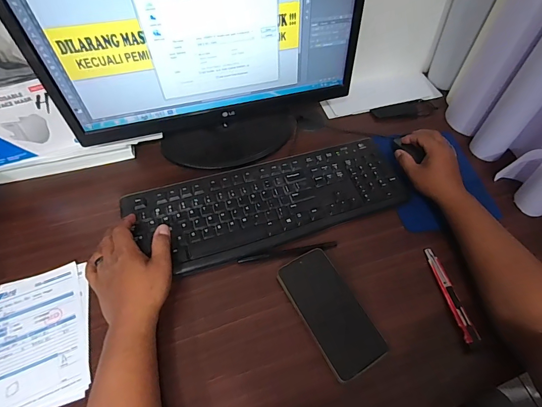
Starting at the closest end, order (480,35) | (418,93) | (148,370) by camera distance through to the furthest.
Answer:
(148,370), (480,35), (418,93)

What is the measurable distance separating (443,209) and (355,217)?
0.137 meters

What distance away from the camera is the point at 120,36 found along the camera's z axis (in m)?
0.418

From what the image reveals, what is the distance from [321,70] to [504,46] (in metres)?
0.314

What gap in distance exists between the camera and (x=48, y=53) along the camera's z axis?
41.0 cm

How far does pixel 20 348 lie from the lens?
1.406 ft

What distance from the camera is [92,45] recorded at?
41.6 cm

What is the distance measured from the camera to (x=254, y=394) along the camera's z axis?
0.397m

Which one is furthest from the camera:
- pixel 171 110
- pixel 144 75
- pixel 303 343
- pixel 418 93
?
pixel 418 93

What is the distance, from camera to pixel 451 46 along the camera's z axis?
0.652m

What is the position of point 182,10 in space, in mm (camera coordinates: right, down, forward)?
(-107, -239, 411)

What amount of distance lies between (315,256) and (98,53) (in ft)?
1.262

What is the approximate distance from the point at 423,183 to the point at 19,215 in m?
0.641

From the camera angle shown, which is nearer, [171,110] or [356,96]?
[171,110]

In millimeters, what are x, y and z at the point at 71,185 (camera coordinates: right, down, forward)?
(-340, -33, 601)

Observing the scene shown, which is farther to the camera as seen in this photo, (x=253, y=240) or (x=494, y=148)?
(x=494, y=148)

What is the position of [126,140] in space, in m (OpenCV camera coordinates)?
(-0.229, -0.102, 0.549)

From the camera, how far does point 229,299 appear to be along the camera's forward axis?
46.2 cm

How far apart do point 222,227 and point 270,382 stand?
216 millimetres

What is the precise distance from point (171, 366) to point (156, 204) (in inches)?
9.09

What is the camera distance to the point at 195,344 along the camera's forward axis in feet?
1.409

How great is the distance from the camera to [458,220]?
18.23 inches

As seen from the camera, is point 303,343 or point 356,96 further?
point 356,96
